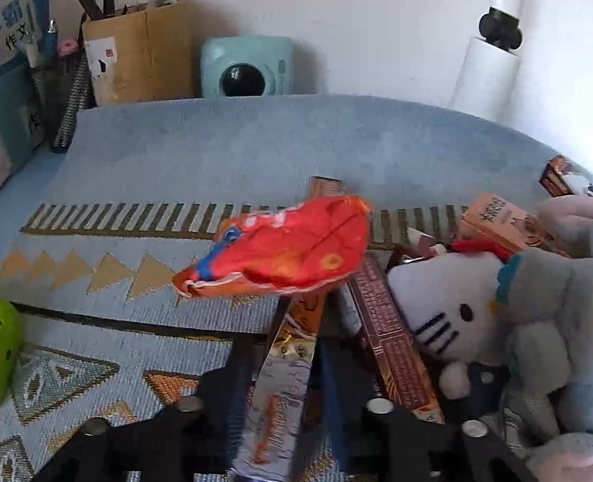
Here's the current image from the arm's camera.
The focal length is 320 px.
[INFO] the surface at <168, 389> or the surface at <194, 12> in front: the surface at <168, 389>
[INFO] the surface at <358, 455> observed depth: 6.1cm
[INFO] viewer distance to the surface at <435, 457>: 6.0cm
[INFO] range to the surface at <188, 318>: 14.0cm
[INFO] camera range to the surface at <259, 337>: 13.7cm
